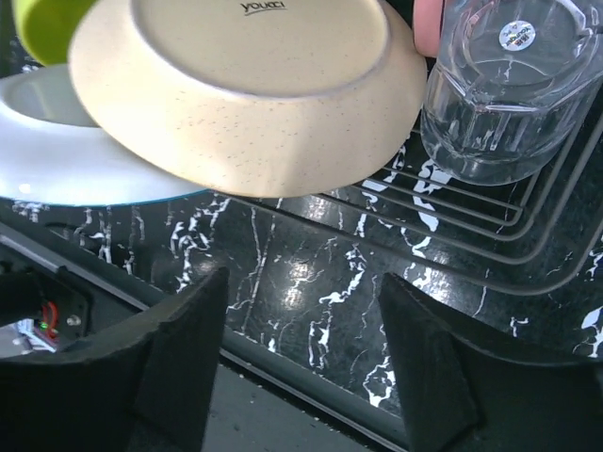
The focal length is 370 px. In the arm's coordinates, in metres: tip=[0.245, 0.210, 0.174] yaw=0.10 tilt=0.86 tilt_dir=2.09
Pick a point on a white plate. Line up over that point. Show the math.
White plate: pixel (67, 154)
Spot straight below the gripper: (388, 234)
Gap right in the picture ~ -0.114 m
Gap up in the picture ~ 0.053 m
Picture right, in the arm's axes = (cos(yaw), sin(yaw)) = (cos(0.10), sin(0.10)) = (0.995, 0.100)
Picture up, in the arm's axes = (-sin(yaw), cos(yaw)) = (-0.100, 0.995)
Move = gap right * picture right + gap up * picture up = -0.114 * (0.995, 0.100) + 0.053 * (-0.100, 0.995) = (-0.119, 0.041) m
New position = tip + move = (0.245, 0.210) + (-0.119, 0.041) = (0.126, 0.251) m
Distance to move = sqrt((-0.119)**2 + 0.041**2) = 0.126 m
Lined up to begin with (within 0.02 m)? 0.126 >= 0.02, so no
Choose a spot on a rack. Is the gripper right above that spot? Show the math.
Rack: pixel (470, 226)
Spot straight below the gripper: (388, 234)
Gap right in the picture ~ 0.059 m
Gap up in the picture ~ 0.009 m
Picture right, in the arm's axes = (cos(yaw), sin(yaw)) = (cos(0.10), sin(0.10)) = (0.995, 0.100)
Picture up, in the arm's axes = (-sin(yaw), cos(yaw)) = (-0.100, 0.995)
Move = gap right * picture right + gap up * picture up = 0.059 * (0.995, 0.100) + 0.009 * (-0.100, 0.995) = (0.058, 0.015) m
New position = tip + move = (0.245, 0.210) + (0.058, 0.015) = (0.303, 0.225) m
Distance to move = sqrt(0.058**2 + 0.015**2) = 0.060 m
Lined up (within 0.02 m)? 0.060 >= 0.02, so no
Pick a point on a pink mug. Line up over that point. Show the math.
Pink mug: pixel (430, 24)
Spot straight below the gripper: (388, 234)
Gap right in the picture ~ 0.040 m
Gap up in the picture ~ 0.116 m
Picture right, in the arm's axes = (cos(yaw), sin(yaw)) = (cos(0.10), sin(0.10)) = (0.995, 0.100)
Picture up, in the arm's axes = (-sin(yaw), cos(yaw)) = (-0.100, 0.995)
Move = gap right * picture right + gap up * picture up = 0.040 * (0.995, 0.100) + 0.116 * (-0.100, 0.995) = (0.028, 0.119) m
New position = tip + move = (0.245, 0.210) + (0.028, 0.119) = (0.273, 0.329) m
Distance to move = sqrt(0.028**2 + 0.119**2) = 0.122 m
Lined up to begin with (within 0.02 m)? 0.122 >= 0.02, so no
